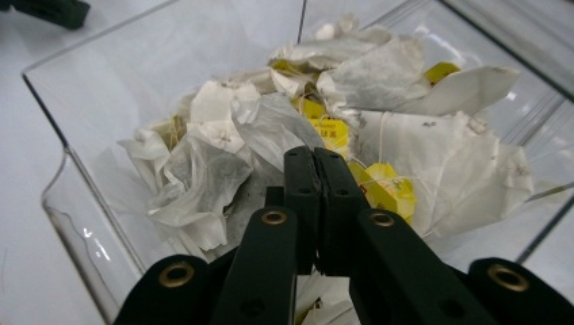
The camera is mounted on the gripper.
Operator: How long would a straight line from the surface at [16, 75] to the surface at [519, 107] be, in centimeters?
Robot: 37.7 cm.
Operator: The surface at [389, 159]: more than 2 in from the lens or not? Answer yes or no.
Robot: Yes.
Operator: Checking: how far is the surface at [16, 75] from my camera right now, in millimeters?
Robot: 208 mm.
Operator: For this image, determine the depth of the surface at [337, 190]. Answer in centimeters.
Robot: 8.3 cm.
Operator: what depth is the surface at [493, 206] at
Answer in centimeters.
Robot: 11.5 cm.
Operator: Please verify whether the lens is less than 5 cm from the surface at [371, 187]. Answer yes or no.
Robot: No.
